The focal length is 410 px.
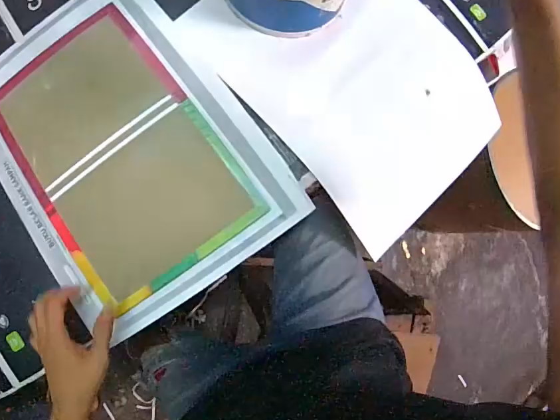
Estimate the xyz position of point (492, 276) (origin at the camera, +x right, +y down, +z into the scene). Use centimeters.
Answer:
(85.2, 25.8, 143.5)

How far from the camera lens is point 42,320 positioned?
368mm

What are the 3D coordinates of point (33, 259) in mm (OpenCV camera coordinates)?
(-325, 71, 469)

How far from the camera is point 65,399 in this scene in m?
0.343

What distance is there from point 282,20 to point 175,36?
14.5cm

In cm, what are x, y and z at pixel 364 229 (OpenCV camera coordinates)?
(11.6, 2.6, 54.7)

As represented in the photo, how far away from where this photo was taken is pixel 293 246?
1.954 feet

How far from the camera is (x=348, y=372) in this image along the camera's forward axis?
572 mm

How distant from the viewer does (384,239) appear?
22.21 inches

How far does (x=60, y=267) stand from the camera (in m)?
0.465

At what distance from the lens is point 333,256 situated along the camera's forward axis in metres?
0.578

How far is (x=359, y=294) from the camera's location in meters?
0.574

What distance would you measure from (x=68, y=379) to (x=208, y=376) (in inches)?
11.47

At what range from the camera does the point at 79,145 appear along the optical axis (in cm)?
46.8
